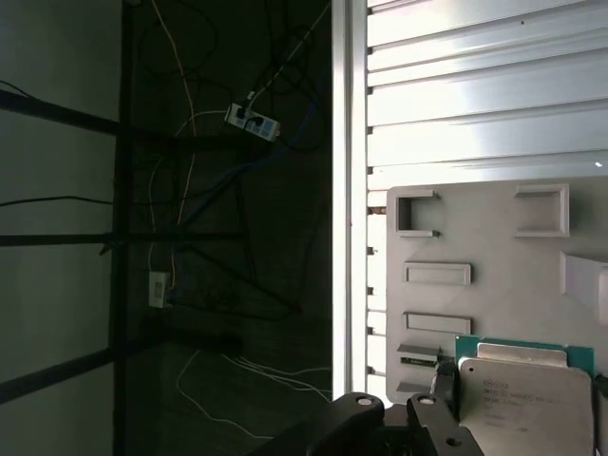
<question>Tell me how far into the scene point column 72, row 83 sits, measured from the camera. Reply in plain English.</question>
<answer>The range from the camera to point column 72, row 83 is 1311 millimeters.</answer>
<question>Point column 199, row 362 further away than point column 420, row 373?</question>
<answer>yep</answer>
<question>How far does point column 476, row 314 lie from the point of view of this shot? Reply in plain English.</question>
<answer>Relative to the camera, point column 476, row 314 sits at a depth of 305 millimeters.</answer>
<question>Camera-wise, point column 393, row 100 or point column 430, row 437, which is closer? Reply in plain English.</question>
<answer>Of the two, point column 393, row 100 and point column 430, row 437, the one nearest the camera is point column 430, row 437.</answer>
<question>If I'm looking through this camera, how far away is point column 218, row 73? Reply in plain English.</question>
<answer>Judging by eye, point column 218, row 73 is 1313 millimeters from the camera.</answer>
